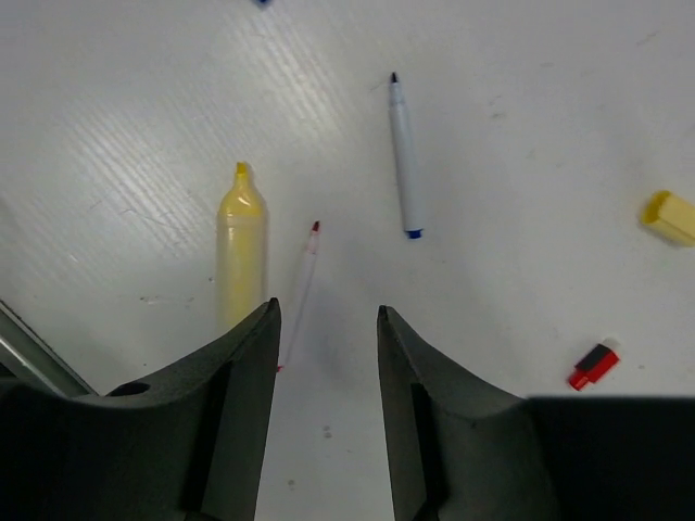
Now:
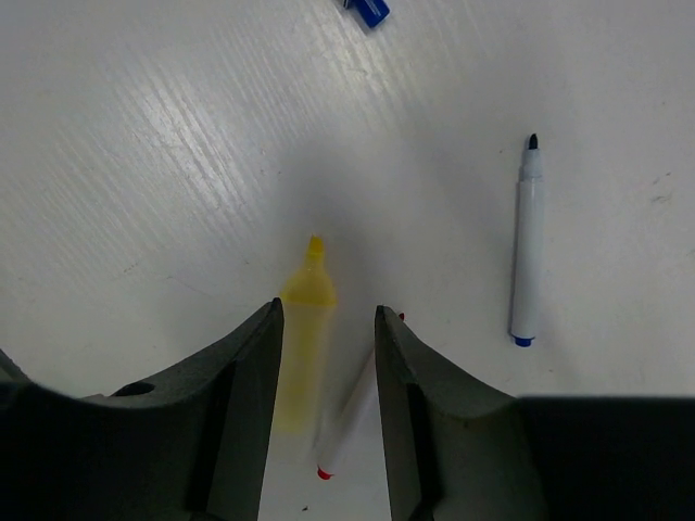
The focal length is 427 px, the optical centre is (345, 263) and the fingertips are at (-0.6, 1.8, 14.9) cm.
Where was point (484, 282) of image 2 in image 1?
[378, 188]
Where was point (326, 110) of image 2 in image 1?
[237, 65]
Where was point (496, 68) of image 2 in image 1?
[359, 27]
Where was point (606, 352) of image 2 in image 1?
[482, 240]
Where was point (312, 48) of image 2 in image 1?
[220, 20]
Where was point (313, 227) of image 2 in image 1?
[237, 155]
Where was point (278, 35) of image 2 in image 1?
[194, 12]
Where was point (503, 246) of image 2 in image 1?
[386, 158]
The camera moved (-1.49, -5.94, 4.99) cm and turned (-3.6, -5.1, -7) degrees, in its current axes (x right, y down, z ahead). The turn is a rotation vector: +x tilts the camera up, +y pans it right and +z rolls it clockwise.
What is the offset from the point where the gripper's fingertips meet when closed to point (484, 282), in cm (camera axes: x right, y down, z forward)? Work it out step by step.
Match in image 1: (378, 188)
Lens distortion: small
Corrected for the turn = (378, 188) rotated by (3.6, 5.1, 7) degrees = (428, 166)
Shift in y = 166 − 282 = -116 px
Pixels from centre = 166 − 263 = -97 px
Depth = (focal length × move down − pixels from centre × move ahead) ÷ shift = (427 × (-5.94) − (-97) × 4.99) ÷ (-116) = (-2536.38 − (-484.03)) ÷ (-116) = -2052.35 ÷ (-116) = 17.7 cm
Right of the camera = (x − centre x) × depth ÷ focal length = (484 − 345) × 17.7 ÷ 427 = 5.8 cm
Down from the camera = (y − centre y) × depth ÷ focal length = (282 − 263) × 17.7 ÷ 427 = 0.8 cm
Offset = (right, down, depth) − fingertips = (5.8, 0.8, 17.7) − (-0.6, 1.8, 14.9) = (6.4, -1.0, 2.8) cm
Between the fingers? no
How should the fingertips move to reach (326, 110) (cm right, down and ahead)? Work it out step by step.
Match in image 1: (237, 65)
Lens distortion: small
Corrected for the turn = (237, 65) rotated by (3.6, 5.1, 7) degrees = (301, 25)
Shift in y = 25 − 110 = -85 px
Pixels from centre = 25 − 263 = -238 px
Depth = (focal length × move down − pixels from centre × move ahead) ÷ shift = (427 × (-5.94) − (-238) × 4.99) ÷ (-85) = (-2536.38 − (-1187.62)) ÷ (-85) = -1348.76 ÷ (-85) = 15.9 cm
Right of the camera = (x − centre x) × depth ÷ focal length = (326 − 345) × 15.9 ÷ 427 = -0.7 cm
Down from the camera = (y − centre y) × depth ÷ focal length = (110 − 263) × 15.9 ÷ 427 = -5.7 cm
Offset = (right, down, depth) − fingertips = (-0.7, -5.7, 15.9) − (-0.6, 1.8, 14.9) = (-0.1, -7.5, 1.0) cm
Between the fingers? no
